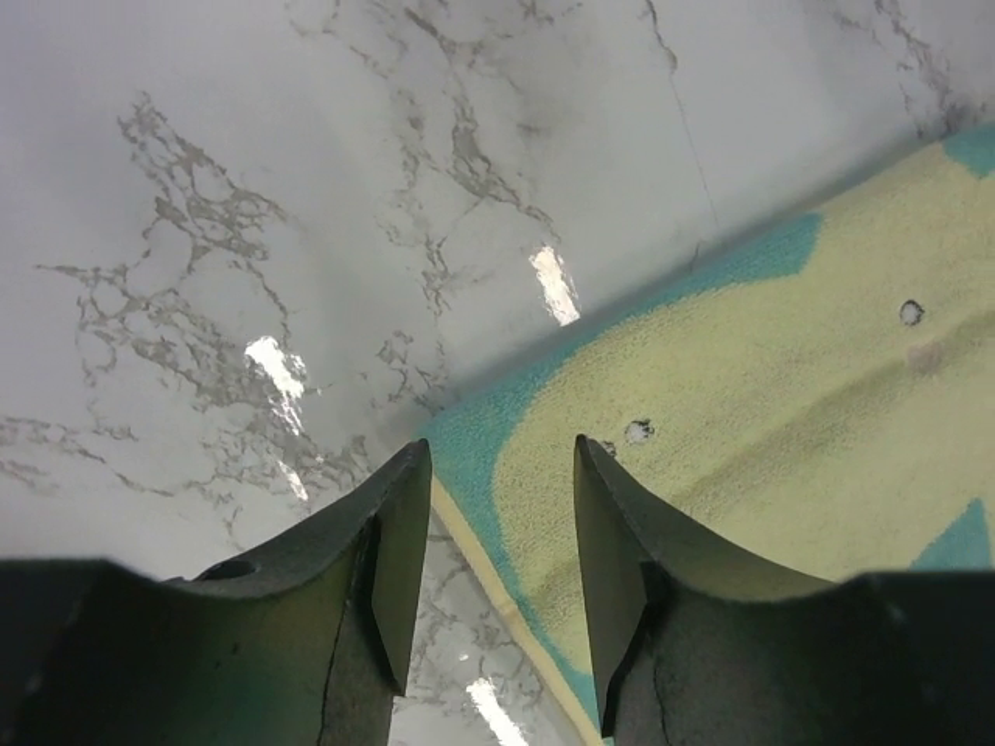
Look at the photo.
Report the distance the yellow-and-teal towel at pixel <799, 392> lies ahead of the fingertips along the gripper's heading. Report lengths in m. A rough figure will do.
~0.06 metres
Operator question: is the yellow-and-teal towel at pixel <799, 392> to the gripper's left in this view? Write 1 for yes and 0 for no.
0
